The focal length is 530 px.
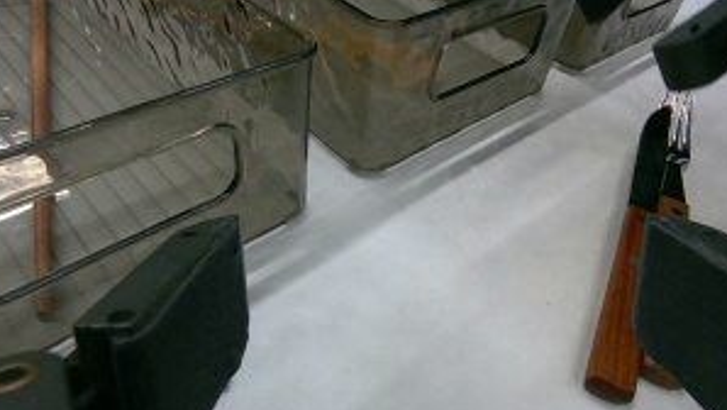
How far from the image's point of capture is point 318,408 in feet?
0.550

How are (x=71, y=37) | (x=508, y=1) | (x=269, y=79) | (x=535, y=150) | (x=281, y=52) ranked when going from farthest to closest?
(x=71, y=37) > (x=535, y=150) > (x=508, y=1) > (x=281, y=52) > (x=269, y=79)

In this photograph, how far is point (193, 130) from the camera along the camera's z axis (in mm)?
159

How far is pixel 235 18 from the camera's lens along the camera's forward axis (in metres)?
0.209

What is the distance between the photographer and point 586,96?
1.066 ft

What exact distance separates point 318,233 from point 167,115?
88 millimetres

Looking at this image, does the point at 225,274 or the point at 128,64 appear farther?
the point at 128,64

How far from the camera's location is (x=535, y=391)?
177 mm

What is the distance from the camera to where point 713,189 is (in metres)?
0.269

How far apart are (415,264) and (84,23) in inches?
9.81

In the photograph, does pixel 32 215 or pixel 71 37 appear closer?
pixel 32 215

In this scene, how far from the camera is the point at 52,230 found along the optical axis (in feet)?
0.674

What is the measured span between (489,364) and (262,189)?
0.339 ft

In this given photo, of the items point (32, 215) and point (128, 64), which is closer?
point (32, 215)

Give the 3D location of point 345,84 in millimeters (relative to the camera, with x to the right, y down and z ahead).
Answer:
(-7, -51, 225)

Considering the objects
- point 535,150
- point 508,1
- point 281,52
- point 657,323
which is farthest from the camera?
point 535,150

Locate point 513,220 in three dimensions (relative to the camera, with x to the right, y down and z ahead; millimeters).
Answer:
(69, 7, 238)

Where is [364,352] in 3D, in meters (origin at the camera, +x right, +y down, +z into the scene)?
(0.001, 0.051, 0.183)

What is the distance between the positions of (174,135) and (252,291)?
0.068 metres

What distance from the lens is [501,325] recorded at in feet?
0.642

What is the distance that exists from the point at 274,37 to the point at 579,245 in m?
0.154

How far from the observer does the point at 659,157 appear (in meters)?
0.266

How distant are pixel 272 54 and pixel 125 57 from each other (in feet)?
0.458
